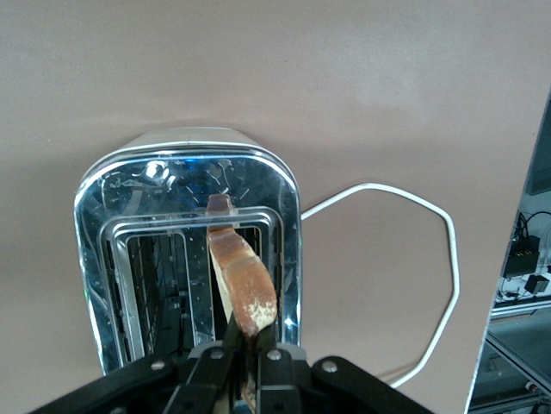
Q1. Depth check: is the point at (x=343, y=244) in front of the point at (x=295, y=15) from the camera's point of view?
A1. No.

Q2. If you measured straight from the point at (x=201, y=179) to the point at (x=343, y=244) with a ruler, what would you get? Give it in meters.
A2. 0.293 metres.

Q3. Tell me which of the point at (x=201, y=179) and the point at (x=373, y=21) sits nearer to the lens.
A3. The point at (x=201, y=179).

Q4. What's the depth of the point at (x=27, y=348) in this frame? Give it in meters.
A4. 0.404 metres.

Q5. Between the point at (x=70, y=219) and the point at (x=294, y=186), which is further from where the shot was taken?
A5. The point at (x=70, y=219).

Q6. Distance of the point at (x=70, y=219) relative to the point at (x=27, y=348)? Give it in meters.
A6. 0.178 metres.

